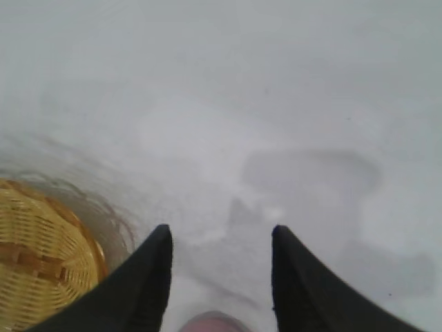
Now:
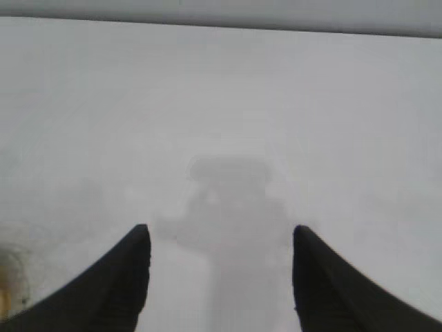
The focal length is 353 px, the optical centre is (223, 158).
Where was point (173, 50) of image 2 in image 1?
out of view
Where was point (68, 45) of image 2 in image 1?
out of view
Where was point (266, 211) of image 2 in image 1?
out of view
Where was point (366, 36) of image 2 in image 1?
out of view
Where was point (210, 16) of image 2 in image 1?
out of view
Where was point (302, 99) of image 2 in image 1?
out of view
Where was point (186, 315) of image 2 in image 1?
out of view
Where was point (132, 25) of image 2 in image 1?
out of view
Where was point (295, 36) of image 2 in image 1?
out of view
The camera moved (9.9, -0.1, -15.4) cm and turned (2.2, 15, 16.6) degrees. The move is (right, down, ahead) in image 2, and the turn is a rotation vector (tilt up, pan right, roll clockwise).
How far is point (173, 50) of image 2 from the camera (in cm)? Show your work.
In image 1: out of view, so can't triangulate
Depth ≈ 44.4 cm
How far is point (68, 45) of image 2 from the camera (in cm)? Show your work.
In image 1: out of view, so can't triangulate
Depth ≈ 44.5 cm
